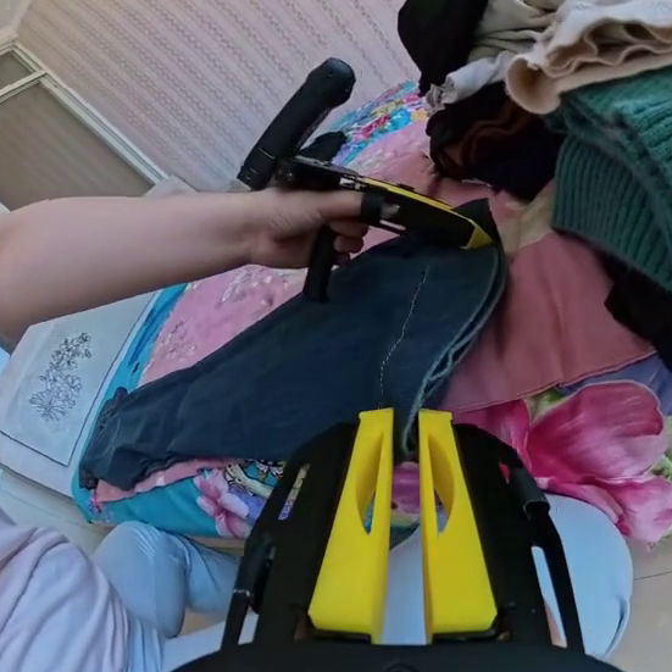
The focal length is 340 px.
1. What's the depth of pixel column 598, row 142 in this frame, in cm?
About 16.3 cm
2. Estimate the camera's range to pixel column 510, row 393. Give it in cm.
About 22.9 cm
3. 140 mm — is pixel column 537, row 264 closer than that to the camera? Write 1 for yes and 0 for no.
0
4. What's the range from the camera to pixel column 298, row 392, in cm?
About 37.8 cm
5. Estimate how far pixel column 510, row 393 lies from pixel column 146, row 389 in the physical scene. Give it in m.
About 0.809 m
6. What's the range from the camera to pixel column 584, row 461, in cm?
About 18.7 cm
